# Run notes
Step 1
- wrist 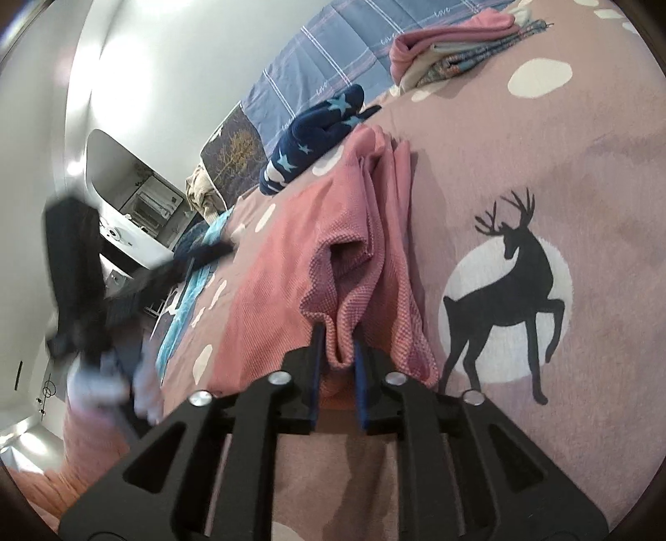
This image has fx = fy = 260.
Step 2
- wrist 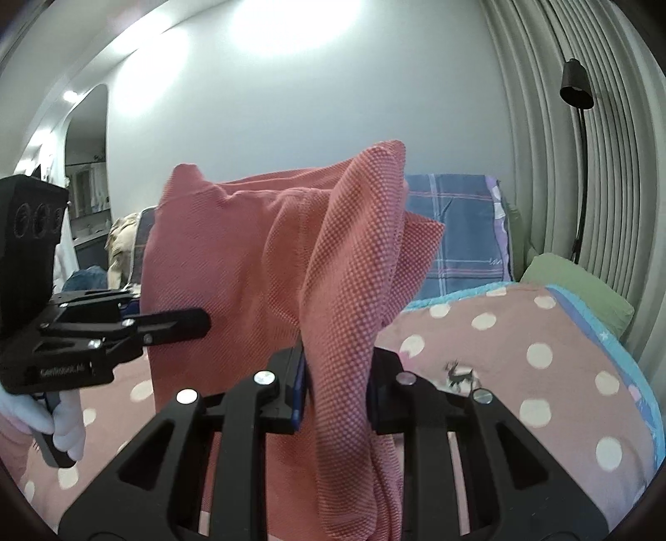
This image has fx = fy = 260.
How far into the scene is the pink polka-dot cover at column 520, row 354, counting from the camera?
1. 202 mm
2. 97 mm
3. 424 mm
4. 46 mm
3

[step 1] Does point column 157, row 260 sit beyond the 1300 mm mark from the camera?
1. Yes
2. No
1

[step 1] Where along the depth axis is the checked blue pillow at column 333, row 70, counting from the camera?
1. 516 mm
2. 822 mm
2

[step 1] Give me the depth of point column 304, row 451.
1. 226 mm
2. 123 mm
2

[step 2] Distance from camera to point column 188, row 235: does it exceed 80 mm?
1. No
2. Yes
2

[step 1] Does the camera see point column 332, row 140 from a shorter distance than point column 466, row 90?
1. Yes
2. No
2

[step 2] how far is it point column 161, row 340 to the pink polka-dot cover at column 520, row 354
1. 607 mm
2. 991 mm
1

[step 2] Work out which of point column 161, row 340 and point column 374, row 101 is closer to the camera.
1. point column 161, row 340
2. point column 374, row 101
1

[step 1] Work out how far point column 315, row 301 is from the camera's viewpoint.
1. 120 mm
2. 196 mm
1

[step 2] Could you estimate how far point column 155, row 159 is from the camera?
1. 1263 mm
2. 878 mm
1

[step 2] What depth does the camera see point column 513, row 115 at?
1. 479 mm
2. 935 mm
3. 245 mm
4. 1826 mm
2

